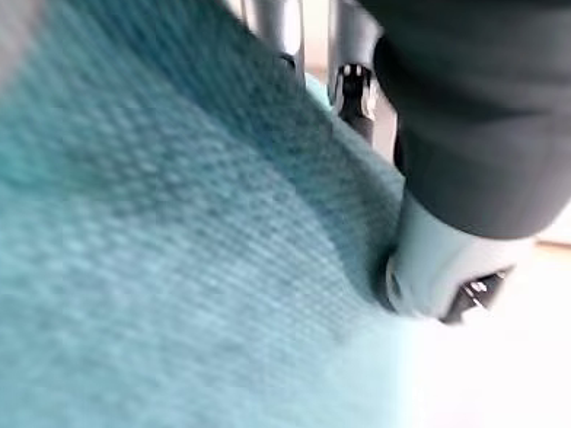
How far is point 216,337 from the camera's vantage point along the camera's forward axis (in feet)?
0.294

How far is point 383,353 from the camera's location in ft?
0.366

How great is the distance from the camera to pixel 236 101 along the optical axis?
8.0 cm

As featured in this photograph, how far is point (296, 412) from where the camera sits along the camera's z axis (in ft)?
0.339

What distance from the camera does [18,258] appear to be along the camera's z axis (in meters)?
0.072

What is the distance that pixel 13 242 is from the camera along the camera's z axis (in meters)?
0.071

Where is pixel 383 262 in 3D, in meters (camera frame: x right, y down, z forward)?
(0.023, 0.011, 0.100)

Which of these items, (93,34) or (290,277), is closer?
(93,34)

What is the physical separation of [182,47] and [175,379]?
0.194 feet

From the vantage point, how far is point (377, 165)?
0.320ft

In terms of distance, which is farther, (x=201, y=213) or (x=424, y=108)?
(x=201, y=213)

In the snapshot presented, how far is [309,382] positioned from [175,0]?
0.268ft

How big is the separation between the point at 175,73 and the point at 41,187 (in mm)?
26

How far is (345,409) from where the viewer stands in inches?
4.35

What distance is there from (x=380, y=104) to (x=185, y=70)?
0.077 meters

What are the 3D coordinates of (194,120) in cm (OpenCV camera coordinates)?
(-1.5, -1.6, 7.7)

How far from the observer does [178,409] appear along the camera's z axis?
0.294ft

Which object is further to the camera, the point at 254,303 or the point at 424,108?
the point at 254,303

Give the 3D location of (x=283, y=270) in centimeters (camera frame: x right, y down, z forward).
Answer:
(0.0, 1.1, 9.2)

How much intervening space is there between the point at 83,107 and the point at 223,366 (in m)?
0.053
